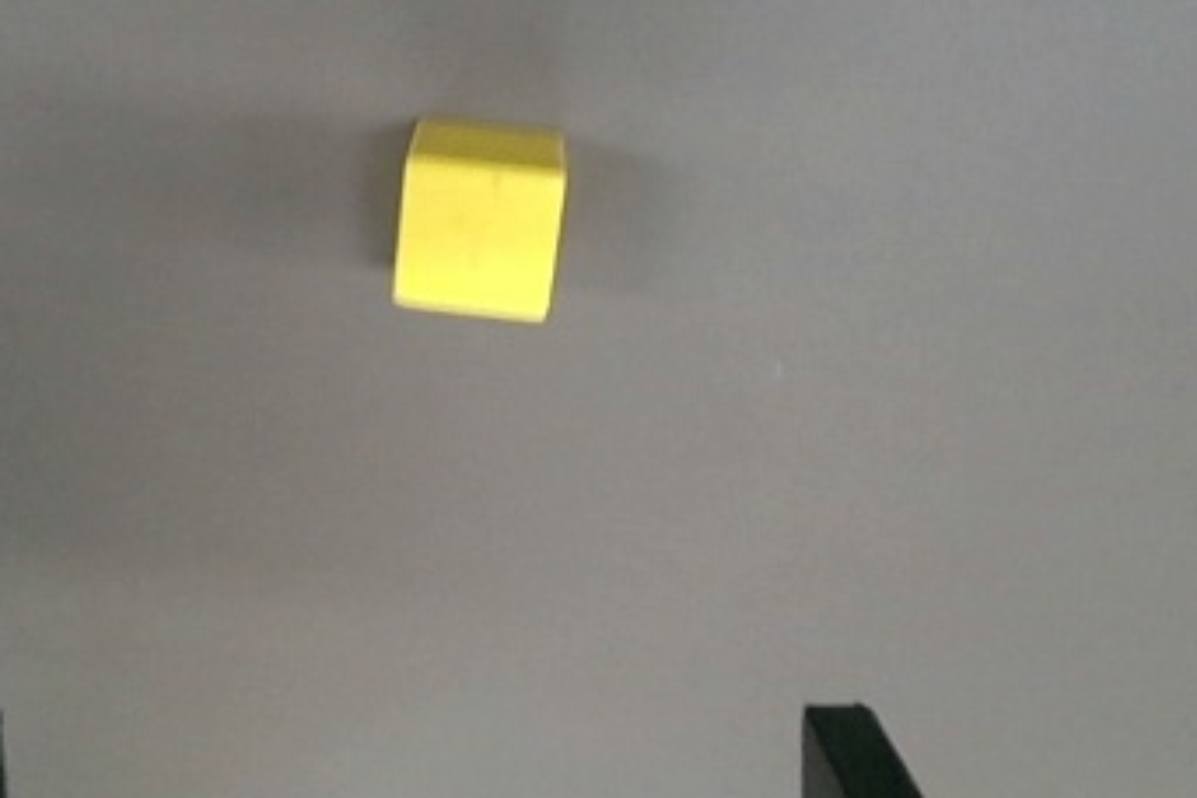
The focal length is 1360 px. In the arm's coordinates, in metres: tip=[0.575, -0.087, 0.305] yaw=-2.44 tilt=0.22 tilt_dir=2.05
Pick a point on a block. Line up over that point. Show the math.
Block: at (477, 222)
Spot straight below the gripper: (493, 142)
Gap right in the picture ~ -0.005 m
Gap up in the picture ~ -0.021 m
Picture right, in the arm's axes = (cos(yaw), sin(yaw)) = (cos(-2.44), sin(-2.44)) = (-0.764, -0.645)
Picture up, in the arm's axes = (-sin(yaw), cos(yaw)) = (0.645, -0.764)
Move = gap right * picture right + gap up * picture up = -0.005 * (-0.764, -0.645) + (-0.021) * (0.645, -0.764) = (-0.010, 0.019) m
New position = tip + move = (0.575, -0.087) + (-0.010, 0.019) = (0.565, -0.068) m
Length of the move = sqrt((-0.010)**2 + 0.019**2) = 0.021 m
Lined up to begin with (within 0.02 m)? 0.021 >= 0.02, so no
